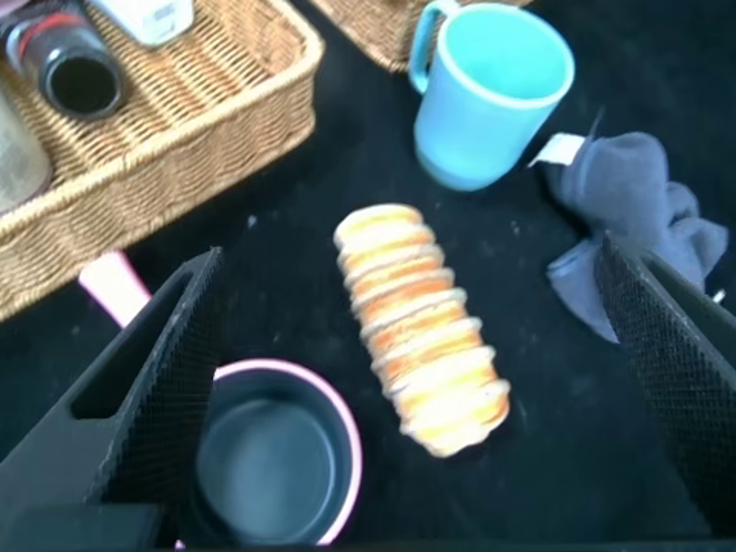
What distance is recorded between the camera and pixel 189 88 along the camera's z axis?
0.346m

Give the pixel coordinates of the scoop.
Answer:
[269, 468]

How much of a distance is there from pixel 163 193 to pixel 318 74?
0.161 metres

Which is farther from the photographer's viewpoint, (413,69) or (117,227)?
(413,69)

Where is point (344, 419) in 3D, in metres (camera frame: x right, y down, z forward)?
(-0.011, 0.064, 0.223)

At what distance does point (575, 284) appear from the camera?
31.8 cm

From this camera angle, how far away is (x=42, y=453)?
0.070 m

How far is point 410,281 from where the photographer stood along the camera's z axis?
0.271 meters

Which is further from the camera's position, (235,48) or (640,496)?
(235,48)

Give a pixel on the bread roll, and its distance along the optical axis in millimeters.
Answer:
[420, 330], 261 millimeters

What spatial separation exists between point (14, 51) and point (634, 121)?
44.3 centimetres

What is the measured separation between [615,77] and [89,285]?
0.431m

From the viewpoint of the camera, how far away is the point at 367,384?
28.2cm

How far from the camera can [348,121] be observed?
360 millimetres

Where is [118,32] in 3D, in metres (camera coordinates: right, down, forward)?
(-0.181, -0.176, 0.357)

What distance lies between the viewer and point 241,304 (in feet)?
0.958

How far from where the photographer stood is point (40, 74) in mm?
279

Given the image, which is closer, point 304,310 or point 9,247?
point 9,247

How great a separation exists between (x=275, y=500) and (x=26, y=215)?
7.04 inches
